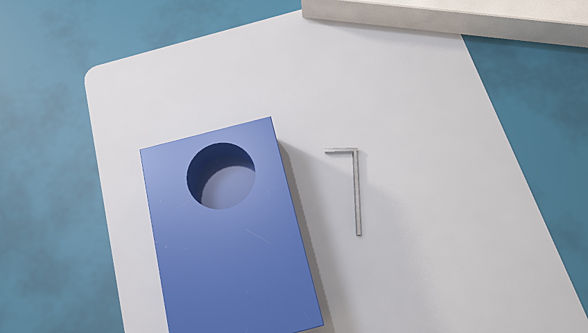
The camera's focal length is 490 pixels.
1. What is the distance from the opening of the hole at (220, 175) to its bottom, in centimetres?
2 cm
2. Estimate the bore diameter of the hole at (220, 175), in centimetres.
4 cm
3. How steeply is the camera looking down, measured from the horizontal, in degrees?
72°
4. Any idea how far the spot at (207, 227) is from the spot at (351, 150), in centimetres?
10 cm
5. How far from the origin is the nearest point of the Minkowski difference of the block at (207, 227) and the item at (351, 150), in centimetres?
3 cm
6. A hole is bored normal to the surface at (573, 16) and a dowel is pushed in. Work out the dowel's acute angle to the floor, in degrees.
90°
